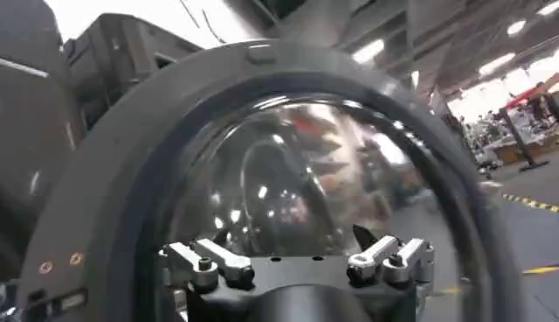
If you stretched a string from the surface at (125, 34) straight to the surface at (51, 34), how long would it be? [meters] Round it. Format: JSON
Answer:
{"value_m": 0.11}
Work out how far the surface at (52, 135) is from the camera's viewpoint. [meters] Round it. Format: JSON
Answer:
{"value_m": 0.33}
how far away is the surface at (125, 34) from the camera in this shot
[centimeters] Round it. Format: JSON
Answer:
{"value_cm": 47}
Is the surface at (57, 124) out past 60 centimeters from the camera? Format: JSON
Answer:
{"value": false}
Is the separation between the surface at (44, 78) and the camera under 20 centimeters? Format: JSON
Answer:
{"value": false}
